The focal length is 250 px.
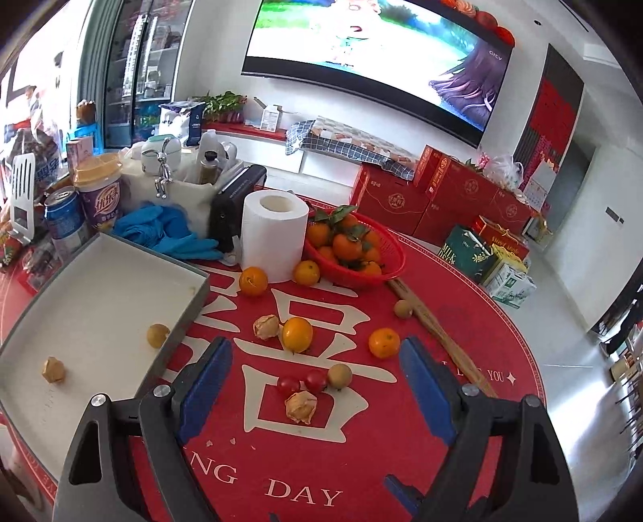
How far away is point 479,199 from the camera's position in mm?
1241

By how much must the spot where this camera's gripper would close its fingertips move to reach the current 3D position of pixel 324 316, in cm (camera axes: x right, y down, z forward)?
(1.1, 1.8, 17.6)

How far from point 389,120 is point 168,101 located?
1680 mm

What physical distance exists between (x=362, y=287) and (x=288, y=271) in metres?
0.108

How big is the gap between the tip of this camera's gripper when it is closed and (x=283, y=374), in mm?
130

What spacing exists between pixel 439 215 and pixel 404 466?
1.455 m

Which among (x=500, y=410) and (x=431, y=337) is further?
(x=431, y=337)

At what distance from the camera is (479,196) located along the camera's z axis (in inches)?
48.51

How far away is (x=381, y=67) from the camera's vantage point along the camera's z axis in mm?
1212

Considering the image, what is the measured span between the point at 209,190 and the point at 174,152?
7.8 cm

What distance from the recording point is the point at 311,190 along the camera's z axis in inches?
60.71

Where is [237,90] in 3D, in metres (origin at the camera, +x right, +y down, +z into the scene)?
(-0.602, -1.413, 1.439)

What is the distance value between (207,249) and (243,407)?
0.209 m

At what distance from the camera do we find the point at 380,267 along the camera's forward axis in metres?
0.386

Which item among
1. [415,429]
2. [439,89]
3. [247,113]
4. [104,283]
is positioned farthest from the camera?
[247,113]

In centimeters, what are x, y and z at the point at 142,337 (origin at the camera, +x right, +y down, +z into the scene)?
(-18.5, 6.7, 21.2)

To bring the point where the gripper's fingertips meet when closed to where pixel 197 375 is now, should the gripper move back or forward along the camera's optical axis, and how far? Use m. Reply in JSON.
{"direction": "back", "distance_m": 0.053}

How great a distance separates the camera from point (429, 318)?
33.9 cm

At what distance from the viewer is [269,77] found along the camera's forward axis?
132.7 centimetres

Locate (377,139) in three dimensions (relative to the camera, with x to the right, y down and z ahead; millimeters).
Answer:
(444, -964, 1543)

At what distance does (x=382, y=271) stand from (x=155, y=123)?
2.106m

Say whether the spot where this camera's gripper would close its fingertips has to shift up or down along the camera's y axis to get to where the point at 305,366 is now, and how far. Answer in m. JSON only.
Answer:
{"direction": "down", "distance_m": 0.063}

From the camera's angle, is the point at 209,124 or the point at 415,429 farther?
the point at 209,124

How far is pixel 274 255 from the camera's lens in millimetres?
296

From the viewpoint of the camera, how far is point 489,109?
1209 mm

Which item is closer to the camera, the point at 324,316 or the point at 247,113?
the point at 324,316

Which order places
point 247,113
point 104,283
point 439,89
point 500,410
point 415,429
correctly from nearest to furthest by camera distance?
point 500,410
point 415,429
point 104,283
point 439,89
point 247,113
